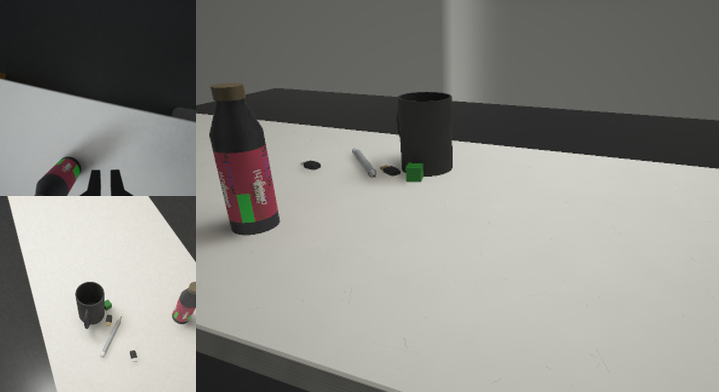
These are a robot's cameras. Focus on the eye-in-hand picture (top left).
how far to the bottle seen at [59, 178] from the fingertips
147 millimeters.
